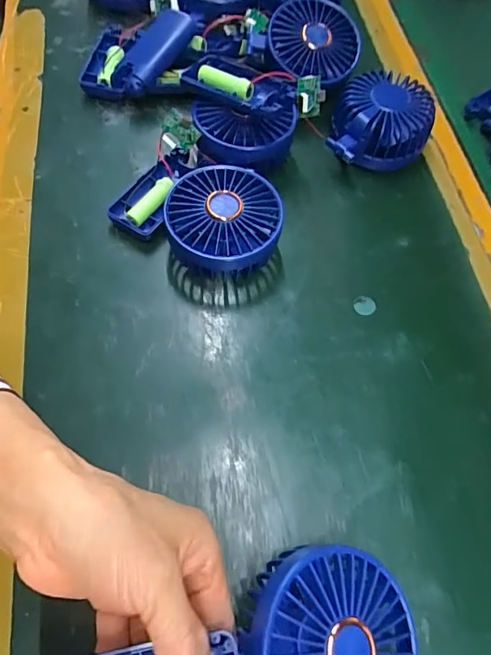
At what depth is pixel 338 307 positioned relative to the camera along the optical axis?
0.35 m

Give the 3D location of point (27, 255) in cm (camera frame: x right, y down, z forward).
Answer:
(-17.0, -5.6, 34.9)

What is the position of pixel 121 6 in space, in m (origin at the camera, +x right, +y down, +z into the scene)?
(-0.136, -0.351, 0.489)

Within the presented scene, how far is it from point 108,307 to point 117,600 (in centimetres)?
20.9

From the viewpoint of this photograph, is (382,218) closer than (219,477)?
No

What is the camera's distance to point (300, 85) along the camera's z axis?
0.36 metres

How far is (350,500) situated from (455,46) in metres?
0.75

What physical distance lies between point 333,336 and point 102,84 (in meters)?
0.32

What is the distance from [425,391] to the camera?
0.32 metres

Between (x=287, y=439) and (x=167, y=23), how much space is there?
39.5 centimetres

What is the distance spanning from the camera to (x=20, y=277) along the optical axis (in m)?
0.34

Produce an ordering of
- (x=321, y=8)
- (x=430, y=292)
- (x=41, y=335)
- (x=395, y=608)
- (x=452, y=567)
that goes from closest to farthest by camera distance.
(x=395, y=608) < (x=452, y=567) < (x=41, y=335) < (x=430, y=292) < (x=321, y=8)

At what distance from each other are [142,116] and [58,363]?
0.850 ft

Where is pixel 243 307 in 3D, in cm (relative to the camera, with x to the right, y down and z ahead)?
(-0.2, -1.6, 36.4)

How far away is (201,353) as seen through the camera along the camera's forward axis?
12.65 inches

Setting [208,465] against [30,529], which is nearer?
[30,529]

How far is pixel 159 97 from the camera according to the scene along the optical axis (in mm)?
424

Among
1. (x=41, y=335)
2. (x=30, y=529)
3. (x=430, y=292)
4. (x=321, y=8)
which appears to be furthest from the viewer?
(x=321, y=8)

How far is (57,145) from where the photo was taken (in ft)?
1.35

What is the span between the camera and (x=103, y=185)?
389mm

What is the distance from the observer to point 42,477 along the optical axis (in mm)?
190

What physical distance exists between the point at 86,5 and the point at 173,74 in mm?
171

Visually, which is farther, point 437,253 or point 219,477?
point 437,253
